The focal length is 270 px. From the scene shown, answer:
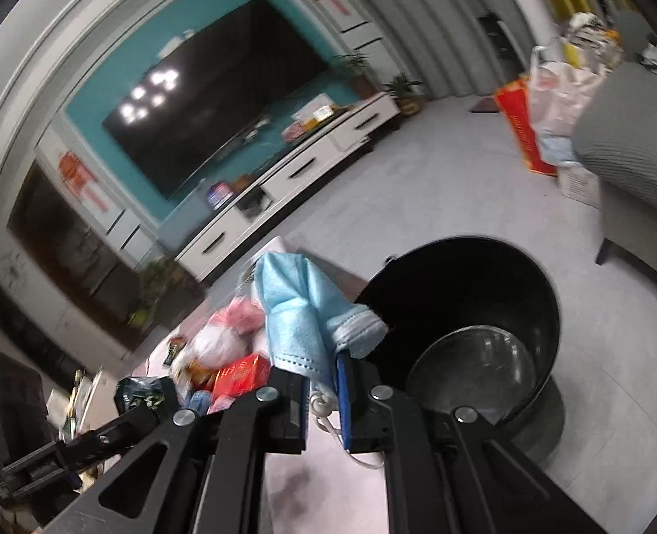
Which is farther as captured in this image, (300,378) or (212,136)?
(212,136)

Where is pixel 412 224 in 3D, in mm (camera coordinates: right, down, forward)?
(346, -177, 1081)

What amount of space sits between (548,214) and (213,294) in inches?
79.34

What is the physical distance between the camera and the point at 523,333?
28.6cm

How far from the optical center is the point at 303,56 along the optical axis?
1703 millimetres

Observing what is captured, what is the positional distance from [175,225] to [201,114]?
0.879 metres

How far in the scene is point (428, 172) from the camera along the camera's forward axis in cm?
128.4

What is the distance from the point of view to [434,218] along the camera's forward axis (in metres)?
1.019

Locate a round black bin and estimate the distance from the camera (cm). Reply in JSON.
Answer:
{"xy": [467, 294], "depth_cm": 32.7}

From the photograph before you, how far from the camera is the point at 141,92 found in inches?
56.04

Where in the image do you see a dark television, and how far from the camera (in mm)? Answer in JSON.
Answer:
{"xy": [209, 98], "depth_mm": 1647}

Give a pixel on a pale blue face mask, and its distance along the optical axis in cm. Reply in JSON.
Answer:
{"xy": [302, 320], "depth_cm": 10.4}

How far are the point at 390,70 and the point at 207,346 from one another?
8.512ft

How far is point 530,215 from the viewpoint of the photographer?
0.722 metres

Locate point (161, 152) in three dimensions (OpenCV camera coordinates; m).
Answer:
(-1.280, -0.894, 1.695)

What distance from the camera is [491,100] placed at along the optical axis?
143.1 cm

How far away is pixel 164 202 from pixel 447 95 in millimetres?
2626

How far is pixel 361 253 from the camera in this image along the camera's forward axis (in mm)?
1159

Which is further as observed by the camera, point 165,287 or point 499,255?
point 165,287
